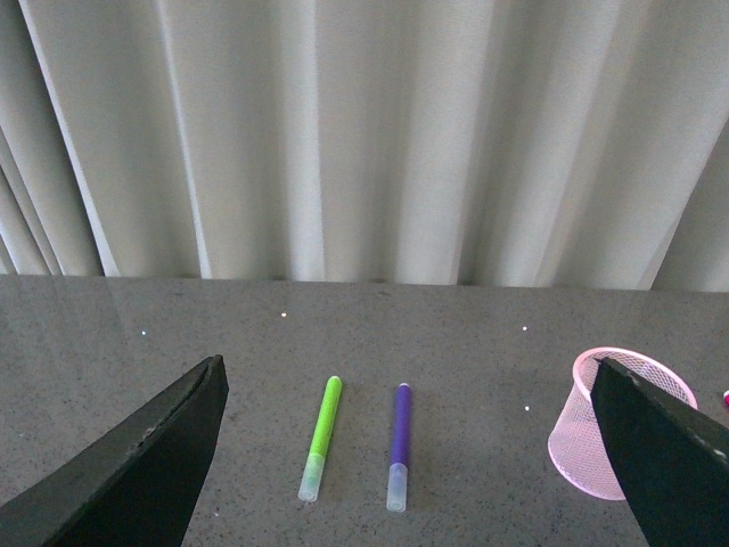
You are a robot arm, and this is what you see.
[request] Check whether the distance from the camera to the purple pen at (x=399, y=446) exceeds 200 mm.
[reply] Yep.
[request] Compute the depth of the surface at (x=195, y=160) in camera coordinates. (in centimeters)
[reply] 54.4 cm.
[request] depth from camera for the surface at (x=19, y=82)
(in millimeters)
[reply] 500 mm.
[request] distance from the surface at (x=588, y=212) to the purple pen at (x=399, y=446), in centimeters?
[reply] 44.7 cm.
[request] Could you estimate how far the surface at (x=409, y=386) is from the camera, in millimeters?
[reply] 465 mm.
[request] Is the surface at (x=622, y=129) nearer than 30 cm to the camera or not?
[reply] Nope.
